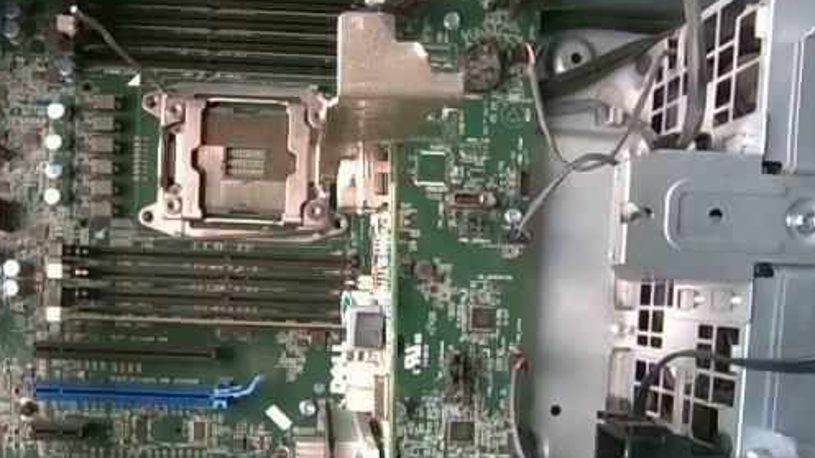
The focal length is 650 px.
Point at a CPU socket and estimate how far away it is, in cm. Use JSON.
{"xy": [239, 150], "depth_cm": 31.7}
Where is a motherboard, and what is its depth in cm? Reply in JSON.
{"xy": [217, 289], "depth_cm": 32.1}
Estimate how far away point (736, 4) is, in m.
0.269
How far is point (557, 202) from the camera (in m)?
0.339
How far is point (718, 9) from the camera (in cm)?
28.1
